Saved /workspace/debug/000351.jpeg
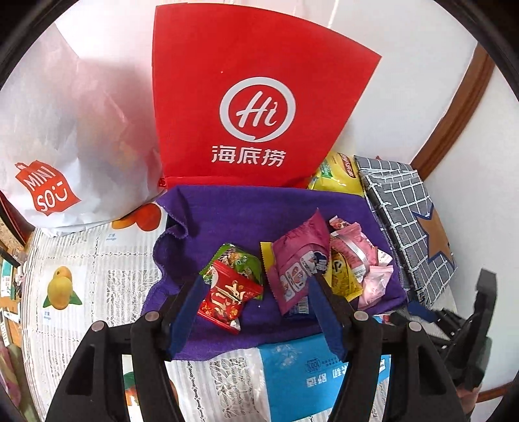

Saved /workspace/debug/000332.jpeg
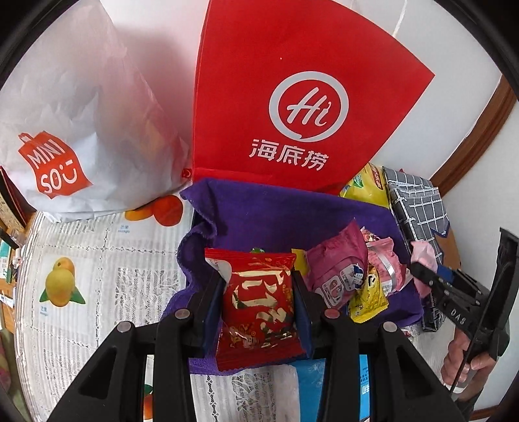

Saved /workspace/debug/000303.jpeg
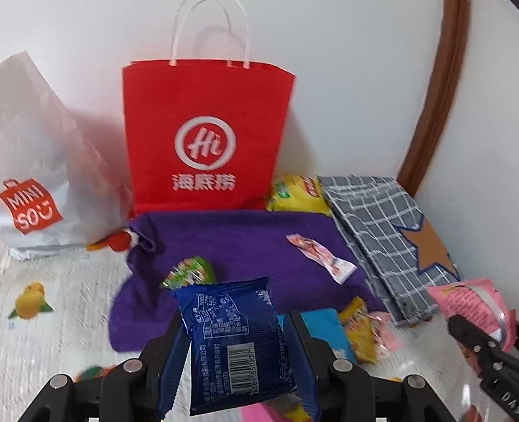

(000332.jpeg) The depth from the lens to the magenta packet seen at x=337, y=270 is 187 millimetres.
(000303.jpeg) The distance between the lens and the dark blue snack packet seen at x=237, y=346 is 93 millimetres.
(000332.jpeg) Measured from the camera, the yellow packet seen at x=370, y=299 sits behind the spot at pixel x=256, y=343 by 110 millimetres.
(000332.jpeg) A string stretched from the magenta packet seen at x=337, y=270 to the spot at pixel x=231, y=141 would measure 176 millimetres.
